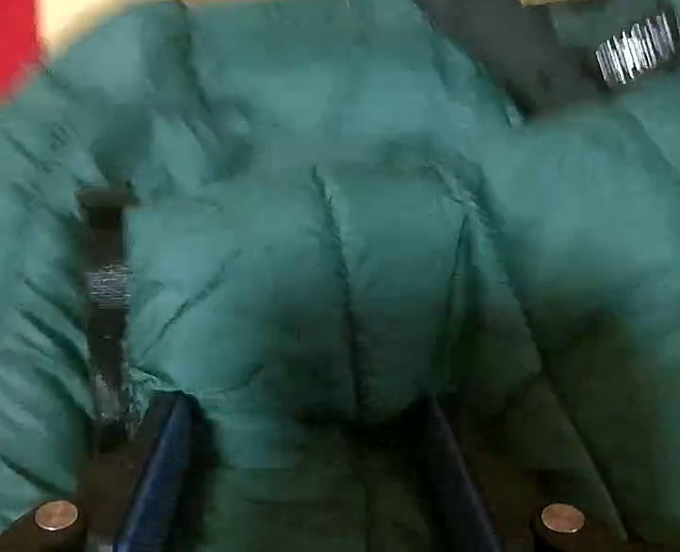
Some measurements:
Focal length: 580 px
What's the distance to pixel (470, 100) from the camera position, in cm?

It's about 17.4 cm away.

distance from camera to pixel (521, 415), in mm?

Around 114 mm.

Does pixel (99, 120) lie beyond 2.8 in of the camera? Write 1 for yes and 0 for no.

1

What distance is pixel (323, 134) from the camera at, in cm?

I'd say 16.9 cm.

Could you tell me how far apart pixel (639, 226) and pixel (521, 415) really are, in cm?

I'd say 5.0 cm.

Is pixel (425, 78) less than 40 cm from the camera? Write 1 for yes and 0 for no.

1

